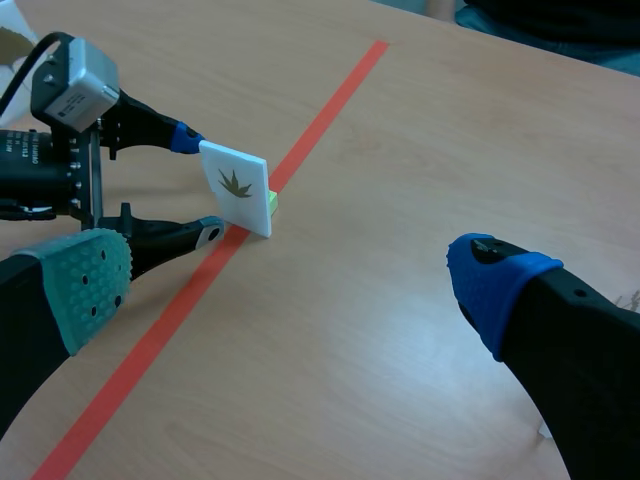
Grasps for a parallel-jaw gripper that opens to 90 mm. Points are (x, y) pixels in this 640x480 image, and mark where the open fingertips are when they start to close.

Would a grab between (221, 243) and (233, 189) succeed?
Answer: No

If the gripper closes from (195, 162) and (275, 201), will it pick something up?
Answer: Yes

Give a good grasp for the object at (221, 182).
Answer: [[188, 166], [285, 196]]

